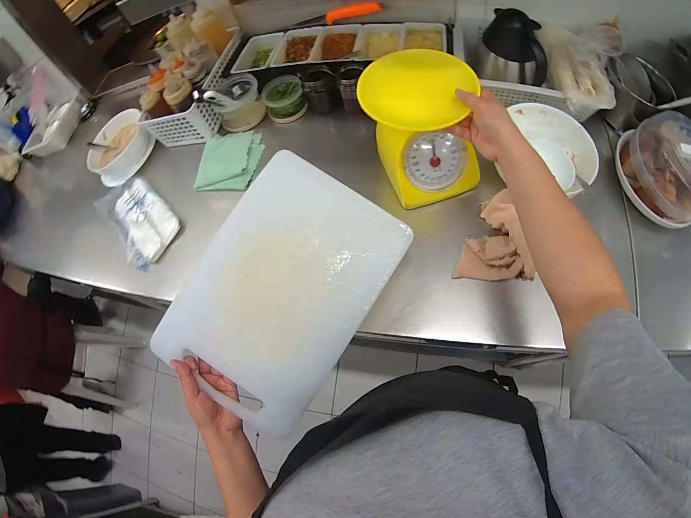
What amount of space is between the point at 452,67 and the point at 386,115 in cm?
11.9

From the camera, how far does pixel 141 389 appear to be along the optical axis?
55.42 inches

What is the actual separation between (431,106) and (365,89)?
0.092 meters

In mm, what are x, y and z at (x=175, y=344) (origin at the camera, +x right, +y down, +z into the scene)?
(-215, 105, 390)

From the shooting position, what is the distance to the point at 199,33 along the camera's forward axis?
60.4cm

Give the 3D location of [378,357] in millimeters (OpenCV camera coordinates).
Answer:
(125, 376, 1284)

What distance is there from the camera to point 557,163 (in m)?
0.459

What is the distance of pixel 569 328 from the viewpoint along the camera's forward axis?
0.279 metres

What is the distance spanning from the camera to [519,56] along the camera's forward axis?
1.586 ft

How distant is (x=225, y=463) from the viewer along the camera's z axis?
1.148 ft

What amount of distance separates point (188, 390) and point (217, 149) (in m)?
0.487

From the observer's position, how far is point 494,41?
1.602 feet

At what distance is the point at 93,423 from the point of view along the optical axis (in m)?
1.376

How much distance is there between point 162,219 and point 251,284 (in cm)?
34.2

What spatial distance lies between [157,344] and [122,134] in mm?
640

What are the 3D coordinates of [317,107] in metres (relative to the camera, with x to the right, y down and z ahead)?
(-0.059, -0.308, 0.661)

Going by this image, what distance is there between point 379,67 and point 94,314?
202.2 cm

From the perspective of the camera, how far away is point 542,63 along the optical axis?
0.440 metres
